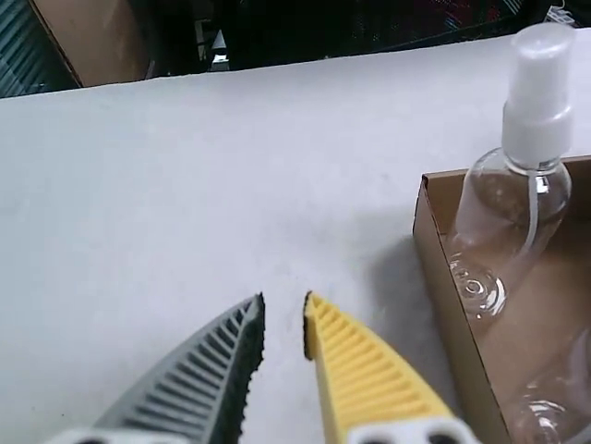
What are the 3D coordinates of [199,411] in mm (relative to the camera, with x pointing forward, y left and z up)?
(85, 20, -38)

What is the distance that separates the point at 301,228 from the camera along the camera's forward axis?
0.29 metres

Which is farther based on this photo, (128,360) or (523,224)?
(128,360)

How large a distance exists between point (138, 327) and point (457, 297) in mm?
185

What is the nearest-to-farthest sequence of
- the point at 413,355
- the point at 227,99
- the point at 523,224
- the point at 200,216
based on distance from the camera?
1. the point at 523,224
2. the point at 413,355
3. the point at 200,216
4. the point at 227,99

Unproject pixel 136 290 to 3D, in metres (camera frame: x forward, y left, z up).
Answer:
(0.274, 0.105, -0.044)

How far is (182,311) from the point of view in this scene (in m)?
0.26

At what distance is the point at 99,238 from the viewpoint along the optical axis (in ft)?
1.01

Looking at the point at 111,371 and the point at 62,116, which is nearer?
the point at 111,371

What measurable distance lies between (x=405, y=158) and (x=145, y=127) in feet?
0.79

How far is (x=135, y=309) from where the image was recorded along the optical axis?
26.5 centimetres

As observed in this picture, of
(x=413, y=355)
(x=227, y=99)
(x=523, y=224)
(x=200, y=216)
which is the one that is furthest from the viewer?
(x=227, y=99)

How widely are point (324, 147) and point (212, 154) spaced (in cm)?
9.6

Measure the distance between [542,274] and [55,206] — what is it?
35.4cm

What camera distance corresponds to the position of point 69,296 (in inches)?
10.90

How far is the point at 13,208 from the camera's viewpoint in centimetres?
33.9

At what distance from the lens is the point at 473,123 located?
0.35 metres

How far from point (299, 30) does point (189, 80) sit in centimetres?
27.9

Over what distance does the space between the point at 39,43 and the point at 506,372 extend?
3.921 ft

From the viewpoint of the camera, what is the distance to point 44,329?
0.26m

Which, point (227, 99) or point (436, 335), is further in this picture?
point (227, 99)

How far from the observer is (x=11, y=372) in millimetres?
245

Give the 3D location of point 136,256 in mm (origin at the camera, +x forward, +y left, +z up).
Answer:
(293, 113, -23)
